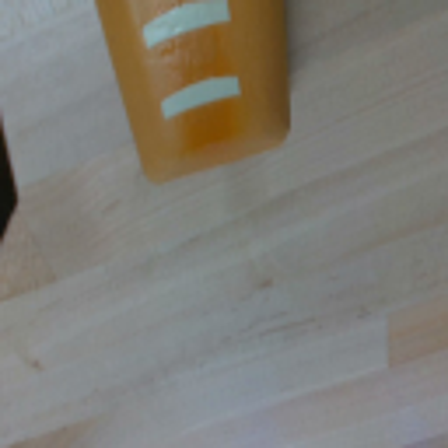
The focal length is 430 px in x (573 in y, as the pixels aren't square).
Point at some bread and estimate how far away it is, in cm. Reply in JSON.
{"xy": [197, 78], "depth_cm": 10.6}
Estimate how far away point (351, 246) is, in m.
0.18
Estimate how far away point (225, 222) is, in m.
0.17
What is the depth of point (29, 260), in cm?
16.8
